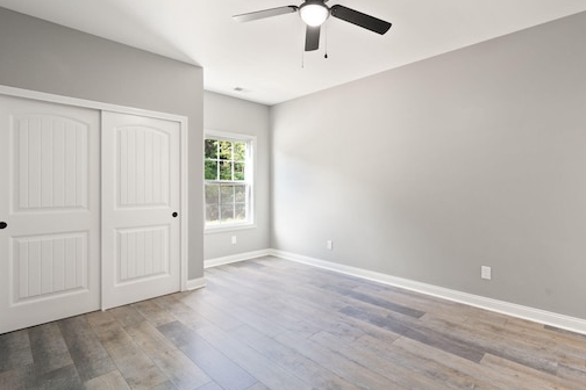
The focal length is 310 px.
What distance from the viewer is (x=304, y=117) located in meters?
5.11

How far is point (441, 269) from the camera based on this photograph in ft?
11.3

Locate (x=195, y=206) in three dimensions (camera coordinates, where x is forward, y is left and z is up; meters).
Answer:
(4.03, 1.18, -0.13)

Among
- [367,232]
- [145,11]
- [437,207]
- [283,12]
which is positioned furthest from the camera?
[367,232]

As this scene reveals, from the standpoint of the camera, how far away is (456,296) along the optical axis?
10.8ft

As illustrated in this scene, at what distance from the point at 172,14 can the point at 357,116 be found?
252cm

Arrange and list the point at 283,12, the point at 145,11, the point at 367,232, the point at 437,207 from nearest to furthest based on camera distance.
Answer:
the point at 283,12
the point at 145,11
the point at 437,207
the point at 367,232

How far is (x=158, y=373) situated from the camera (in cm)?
223

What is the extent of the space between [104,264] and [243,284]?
152 centimetres

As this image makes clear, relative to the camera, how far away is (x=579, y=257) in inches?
99.3

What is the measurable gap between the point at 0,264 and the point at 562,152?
4.97 meters

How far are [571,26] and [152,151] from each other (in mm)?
4294

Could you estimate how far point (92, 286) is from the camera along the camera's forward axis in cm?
335

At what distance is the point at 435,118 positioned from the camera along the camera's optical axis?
3471mm

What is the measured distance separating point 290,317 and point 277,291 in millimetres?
732

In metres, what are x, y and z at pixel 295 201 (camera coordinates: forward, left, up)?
(5.28, -0.08, -0.10)

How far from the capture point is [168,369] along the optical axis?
227 cm

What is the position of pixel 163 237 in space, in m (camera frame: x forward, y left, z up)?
(3.80, 1.47, -0.49)

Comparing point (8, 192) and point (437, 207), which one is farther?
point (437, 207)

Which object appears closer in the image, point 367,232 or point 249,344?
point 249,344

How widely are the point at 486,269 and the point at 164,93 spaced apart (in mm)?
4030

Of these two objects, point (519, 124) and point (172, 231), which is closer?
point (519, 124)

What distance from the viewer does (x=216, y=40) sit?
3262mm
